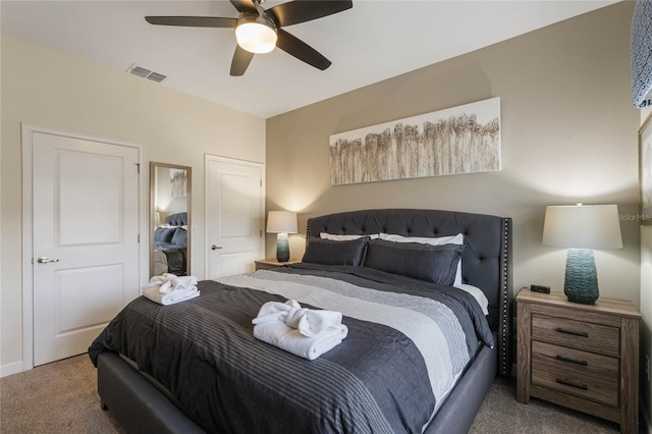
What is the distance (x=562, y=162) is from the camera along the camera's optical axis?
89.4 inches

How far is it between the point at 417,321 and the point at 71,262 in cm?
318

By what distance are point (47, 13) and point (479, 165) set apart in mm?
3643

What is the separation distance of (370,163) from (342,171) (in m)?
0.38

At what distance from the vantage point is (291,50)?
7.13 ft

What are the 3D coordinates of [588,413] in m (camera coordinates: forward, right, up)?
(1.83, 1.62, -1.21)

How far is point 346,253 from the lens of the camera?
9.24 ft

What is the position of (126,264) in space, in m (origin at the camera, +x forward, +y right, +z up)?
(3.17, -2.13, -0.51)

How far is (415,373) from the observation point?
3.89ft

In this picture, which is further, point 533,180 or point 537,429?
point 533,180

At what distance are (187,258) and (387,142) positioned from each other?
2.74 metres

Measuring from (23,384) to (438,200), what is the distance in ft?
12.5

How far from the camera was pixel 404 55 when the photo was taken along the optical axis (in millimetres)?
2748

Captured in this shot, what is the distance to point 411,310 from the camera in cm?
161

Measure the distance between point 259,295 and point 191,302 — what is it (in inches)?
16.2

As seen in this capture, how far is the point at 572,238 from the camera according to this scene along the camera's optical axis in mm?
1875

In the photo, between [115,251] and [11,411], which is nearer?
[11,411]

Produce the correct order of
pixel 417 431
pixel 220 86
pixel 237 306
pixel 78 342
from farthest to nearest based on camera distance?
pixel 220 86 → pixel 78 342 → pixel 237 306 → pixel 417 431

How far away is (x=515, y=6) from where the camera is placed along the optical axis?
2.13 metres

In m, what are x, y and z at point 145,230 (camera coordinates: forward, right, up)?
(3.29, -2.01, -0.15)

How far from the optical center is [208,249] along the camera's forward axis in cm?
384

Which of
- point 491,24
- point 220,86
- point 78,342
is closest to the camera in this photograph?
point 491,24

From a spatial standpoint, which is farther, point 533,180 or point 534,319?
point 533,180
